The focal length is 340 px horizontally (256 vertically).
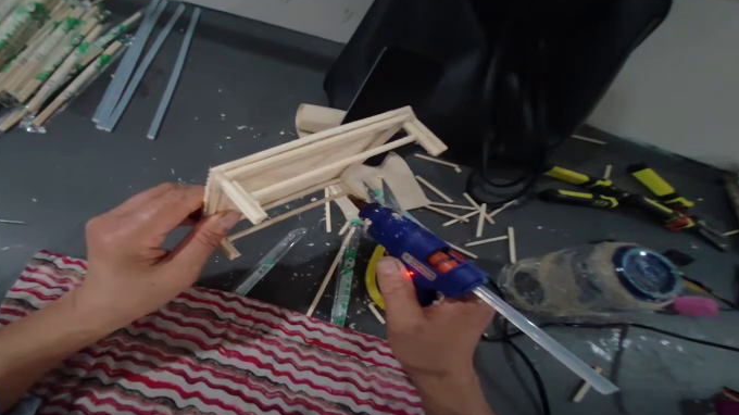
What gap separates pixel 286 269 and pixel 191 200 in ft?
0.605

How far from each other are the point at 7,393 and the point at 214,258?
20.8 cm

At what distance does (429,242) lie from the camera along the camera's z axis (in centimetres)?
24.1

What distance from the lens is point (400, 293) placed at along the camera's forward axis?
24.0 centimetres

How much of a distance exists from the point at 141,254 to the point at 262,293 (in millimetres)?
174

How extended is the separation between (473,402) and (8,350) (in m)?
0.316

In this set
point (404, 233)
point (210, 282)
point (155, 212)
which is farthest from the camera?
point (210, 282)

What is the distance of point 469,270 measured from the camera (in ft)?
0.735

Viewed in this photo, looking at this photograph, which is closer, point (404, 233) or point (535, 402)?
point (404, 233)

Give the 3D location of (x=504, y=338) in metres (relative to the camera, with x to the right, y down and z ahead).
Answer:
(0.140, 0.188, 0.416)

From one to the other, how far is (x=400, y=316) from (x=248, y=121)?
1.112ft

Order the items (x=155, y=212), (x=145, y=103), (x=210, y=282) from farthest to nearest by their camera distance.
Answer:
(x=145, y=103) → (x=210, y=282) → (x=155, y=212)

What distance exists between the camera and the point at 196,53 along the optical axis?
444 mm

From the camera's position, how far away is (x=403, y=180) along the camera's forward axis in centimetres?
46.8

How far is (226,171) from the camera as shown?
15.5 centimetres

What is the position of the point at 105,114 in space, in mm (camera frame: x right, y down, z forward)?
(-283, -143, 337)

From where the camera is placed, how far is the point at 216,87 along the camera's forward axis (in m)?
0.427

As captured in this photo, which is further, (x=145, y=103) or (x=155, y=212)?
(x=145, y=103)

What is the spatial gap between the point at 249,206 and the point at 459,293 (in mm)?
144

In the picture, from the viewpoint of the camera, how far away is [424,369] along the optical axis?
23.8cm

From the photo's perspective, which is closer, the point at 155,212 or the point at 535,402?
the point at 155,212

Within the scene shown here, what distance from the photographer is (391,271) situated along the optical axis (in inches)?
9.70

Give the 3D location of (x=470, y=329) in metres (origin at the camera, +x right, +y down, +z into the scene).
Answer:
(0.063, 0.105, 0.244)
